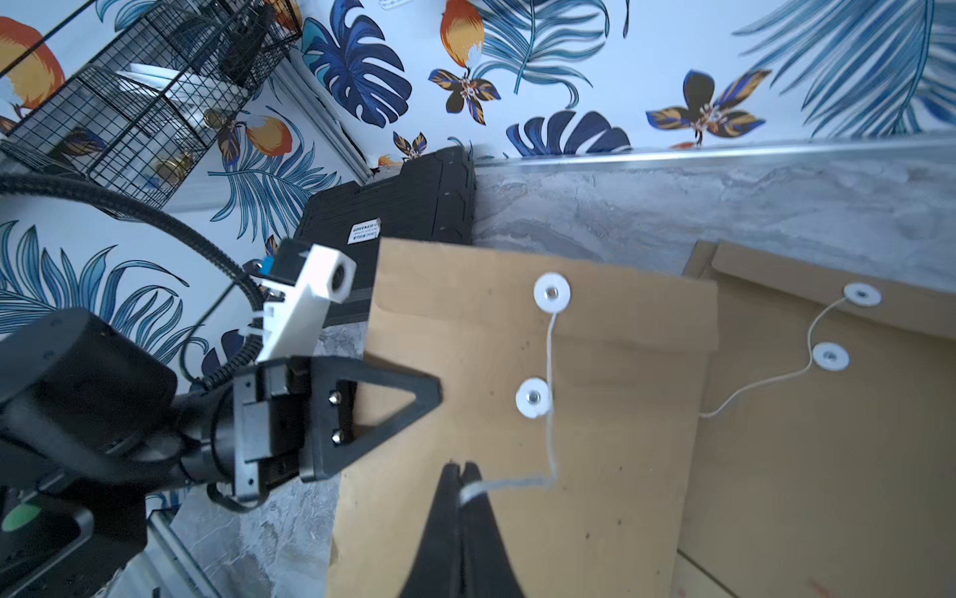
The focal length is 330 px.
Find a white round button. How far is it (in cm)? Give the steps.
Pixel: (552, 289)
Edges: (534, 293), (570, 293)
Size in pixels = 570 - 534 = 36 px
True size ≈ 2.3 cm
Depth = focal length · true size / size in pixels = 330 · 2.3 / 36 = 21.1 cm
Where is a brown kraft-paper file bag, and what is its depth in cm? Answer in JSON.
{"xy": [456, 322], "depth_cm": 22.1}
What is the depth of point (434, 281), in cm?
22.5
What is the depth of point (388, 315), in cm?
22.6
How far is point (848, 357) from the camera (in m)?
0.30
